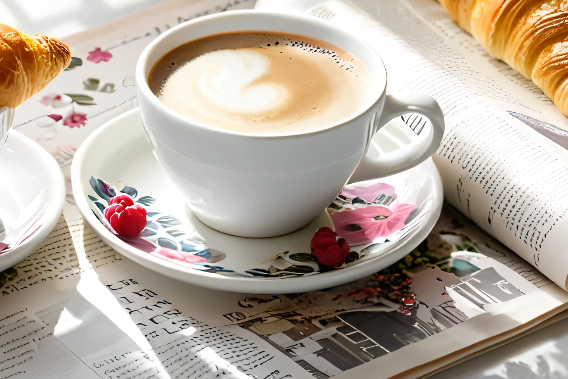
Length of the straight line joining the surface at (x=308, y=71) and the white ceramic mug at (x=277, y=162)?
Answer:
6.3 centimeters
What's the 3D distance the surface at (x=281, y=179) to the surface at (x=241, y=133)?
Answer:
2.5 centimeters
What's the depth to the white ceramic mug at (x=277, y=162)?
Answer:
64.1 centimeters
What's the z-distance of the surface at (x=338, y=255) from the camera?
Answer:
65.4 centimeters
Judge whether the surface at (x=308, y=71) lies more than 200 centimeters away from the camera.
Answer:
nope
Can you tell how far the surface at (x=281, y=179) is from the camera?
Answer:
64.7 centimeters
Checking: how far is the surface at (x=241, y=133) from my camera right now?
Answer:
64.3 centimeters
